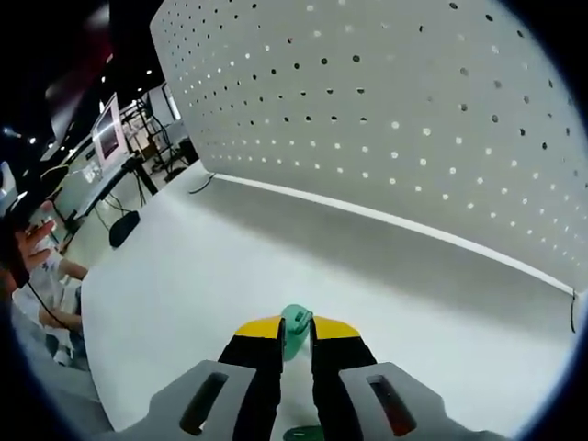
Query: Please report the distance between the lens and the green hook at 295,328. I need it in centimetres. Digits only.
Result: 12.6
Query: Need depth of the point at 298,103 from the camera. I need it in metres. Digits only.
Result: 0.148
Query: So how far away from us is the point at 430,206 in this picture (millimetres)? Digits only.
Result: 143
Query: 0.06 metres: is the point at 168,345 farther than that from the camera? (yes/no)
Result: yes
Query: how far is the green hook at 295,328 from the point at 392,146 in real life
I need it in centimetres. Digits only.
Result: 15.6
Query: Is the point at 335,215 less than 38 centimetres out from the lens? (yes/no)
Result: yes
